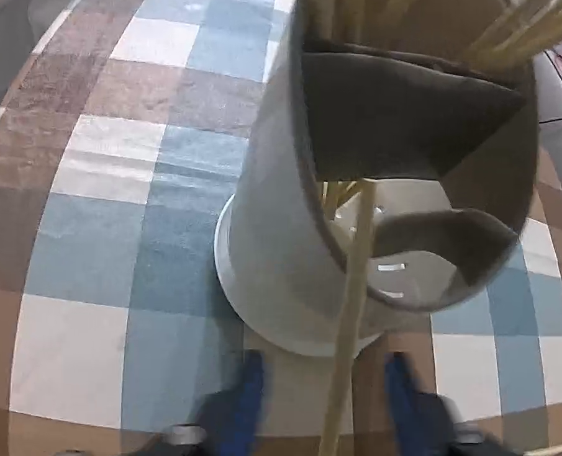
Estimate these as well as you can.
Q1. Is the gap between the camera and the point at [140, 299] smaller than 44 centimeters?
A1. yes

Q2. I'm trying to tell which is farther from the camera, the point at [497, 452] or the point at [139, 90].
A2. point at [139, 90]

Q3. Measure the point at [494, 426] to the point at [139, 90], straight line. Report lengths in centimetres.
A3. 35.5

